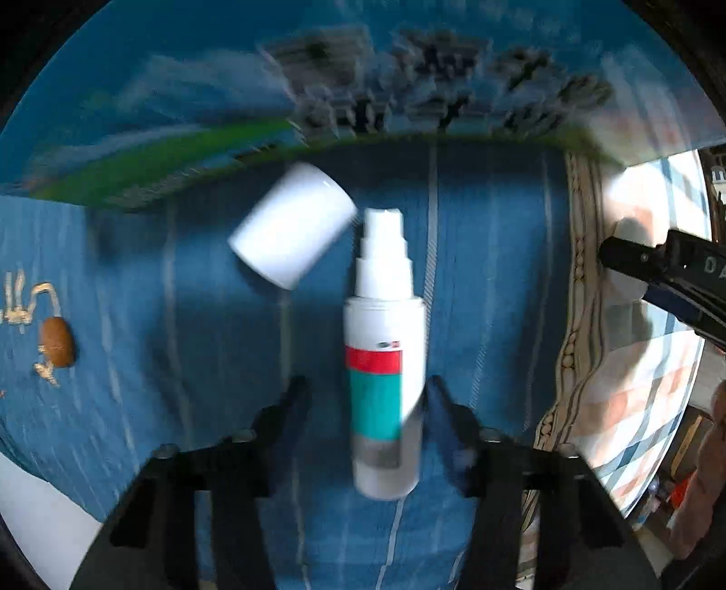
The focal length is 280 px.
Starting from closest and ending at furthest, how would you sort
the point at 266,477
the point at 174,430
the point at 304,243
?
the point at 266,477 → the point at 304,243 → the point at 174,430

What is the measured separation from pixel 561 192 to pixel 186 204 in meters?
0.178

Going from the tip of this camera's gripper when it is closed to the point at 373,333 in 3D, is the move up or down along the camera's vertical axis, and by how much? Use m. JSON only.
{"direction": "up", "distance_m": 0.026}

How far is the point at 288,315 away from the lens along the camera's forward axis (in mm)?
110

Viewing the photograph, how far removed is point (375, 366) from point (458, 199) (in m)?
0.075

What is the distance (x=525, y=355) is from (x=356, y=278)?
0.087 metres

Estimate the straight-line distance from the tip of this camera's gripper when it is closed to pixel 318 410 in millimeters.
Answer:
27

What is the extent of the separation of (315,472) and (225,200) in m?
0.134

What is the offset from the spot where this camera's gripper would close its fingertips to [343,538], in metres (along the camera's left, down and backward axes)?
(0.013, 0.110, 0.000)

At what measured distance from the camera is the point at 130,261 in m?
0.103

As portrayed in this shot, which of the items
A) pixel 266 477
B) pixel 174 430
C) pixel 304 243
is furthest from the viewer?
pixel 174 430

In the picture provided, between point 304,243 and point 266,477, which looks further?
point 304,243

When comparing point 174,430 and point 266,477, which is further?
point 174,430

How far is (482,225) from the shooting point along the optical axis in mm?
107

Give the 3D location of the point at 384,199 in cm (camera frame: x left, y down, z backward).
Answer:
(-0.8, -4.3, -10.4)

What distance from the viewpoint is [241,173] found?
0.099 metres

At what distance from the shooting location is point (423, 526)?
131 millimetres

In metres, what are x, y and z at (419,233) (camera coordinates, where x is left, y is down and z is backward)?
(-0.022, -0.029, -0.107)

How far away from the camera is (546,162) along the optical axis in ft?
0.333

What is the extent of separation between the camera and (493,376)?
116 millimetres

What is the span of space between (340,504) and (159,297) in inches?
5.58

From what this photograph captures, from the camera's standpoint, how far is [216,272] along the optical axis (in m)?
0.106

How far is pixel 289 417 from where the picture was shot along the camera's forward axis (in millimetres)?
91

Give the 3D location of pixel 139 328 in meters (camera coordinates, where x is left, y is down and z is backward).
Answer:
(0.114, 0.011, -0.108)

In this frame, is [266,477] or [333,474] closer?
[266,477]

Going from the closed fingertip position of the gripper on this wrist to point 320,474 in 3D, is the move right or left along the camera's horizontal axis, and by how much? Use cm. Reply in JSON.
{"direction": "left", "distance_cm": 2.2}

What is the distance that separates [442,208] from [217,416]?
14.0cm
